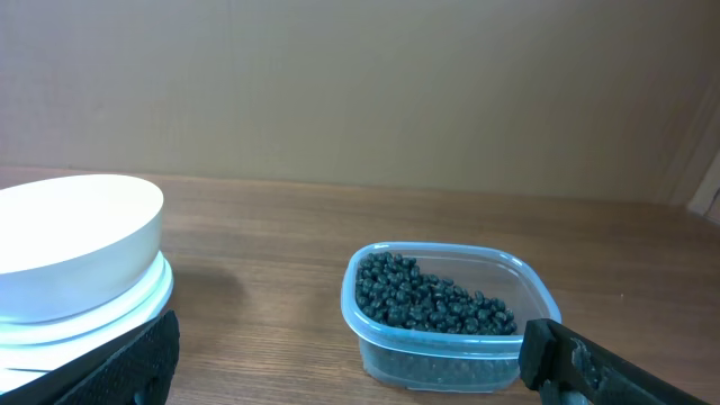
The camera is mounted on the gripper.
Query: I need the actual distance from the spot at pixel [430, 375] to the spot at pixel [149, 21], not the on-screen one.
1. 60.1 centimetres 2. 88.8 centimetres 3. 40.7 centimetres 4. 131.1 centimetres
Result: 1. 60.1 centimetres
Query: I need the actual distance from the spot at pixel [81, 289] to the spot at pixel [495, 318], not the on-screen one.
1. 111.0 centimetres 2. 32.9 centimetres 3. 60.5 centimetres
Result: 2. 32.9 centimetres
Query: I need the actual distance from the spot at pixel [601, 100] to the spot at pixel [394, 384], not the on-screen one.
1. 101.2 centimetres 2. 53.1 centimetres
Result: 2. 53.1 centimetres
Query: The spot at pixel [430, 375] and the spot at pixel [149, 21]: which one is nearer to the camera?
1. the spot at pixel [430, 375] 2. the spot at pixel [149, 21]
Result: 1. the spot at pixel [430, 375]
